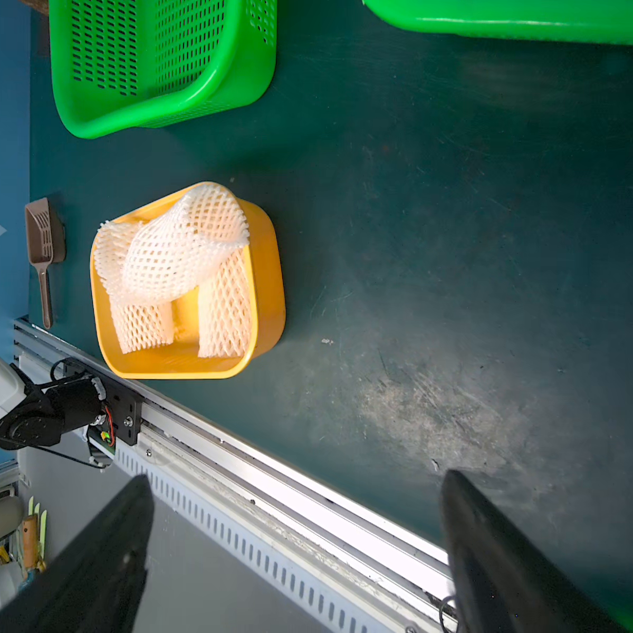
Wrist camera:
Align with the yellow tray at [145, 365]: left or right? left
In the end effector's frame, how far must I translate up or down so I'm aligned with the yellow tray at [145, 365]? 15.3cm down
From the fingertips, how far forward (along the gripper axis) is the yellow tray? 25.8cm
